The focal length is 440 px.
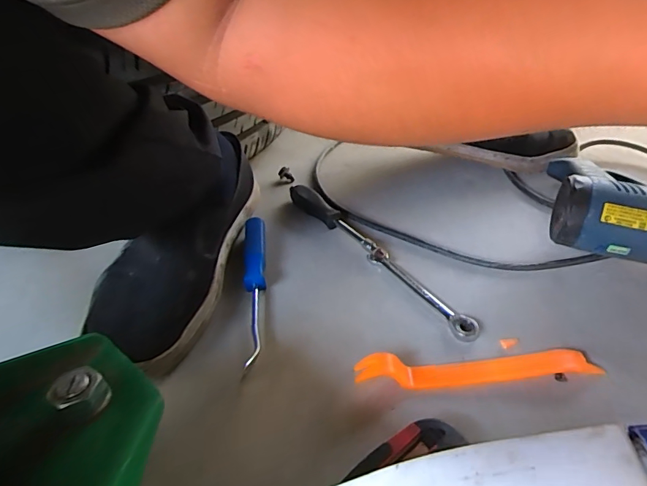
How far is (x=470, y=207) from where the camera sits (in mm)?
539

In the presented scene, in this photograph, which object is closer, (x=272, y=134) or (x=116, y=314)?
(x=116, y=314)

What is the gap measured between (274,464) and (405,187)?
390 millimetres

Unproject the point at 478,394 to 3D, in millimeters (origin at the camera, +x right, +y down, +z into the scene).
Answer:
(120, 118, 333)

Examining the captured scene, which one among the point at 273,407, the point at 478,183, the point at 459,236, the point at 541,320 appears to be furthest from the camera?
the point at 478,183

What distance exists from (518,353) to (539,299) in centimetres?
7.0

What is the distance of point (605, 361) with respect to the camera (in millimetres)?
344

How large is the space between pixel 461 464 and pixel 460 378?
10.84 inches

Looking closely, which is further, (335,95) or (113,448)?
(113,448)

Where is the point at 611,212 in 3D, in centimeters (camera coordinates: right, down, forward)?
(26.7, -2.9, 39.0)

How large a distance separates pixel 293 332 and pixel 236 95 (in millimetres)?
239

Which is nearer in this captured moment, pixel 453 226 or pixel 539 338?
pixel 539 338

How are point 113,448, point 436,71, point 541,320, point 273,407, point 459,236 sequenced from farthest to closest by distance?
point 459,236
point 541,320
point 273,407
point 113,448
point 436,71

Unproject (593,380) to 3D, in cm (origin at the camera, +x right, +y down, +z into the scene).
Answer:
(21.4, 10.9, 33.4)

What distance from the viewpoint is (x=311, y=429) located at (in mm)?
328

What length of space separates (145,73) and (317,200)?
0.725 ft

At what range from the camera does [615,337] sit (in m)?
0.364

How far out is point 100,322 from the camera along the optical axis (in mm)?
376

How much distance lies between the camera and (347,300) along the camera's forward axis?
41.8 cm

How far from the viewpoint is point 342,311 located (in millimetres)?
408

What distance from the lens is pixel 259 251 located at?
18.16 inches

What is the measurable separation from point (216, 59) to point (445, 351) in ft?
0.941

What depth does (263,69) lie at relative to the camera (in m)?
0.196
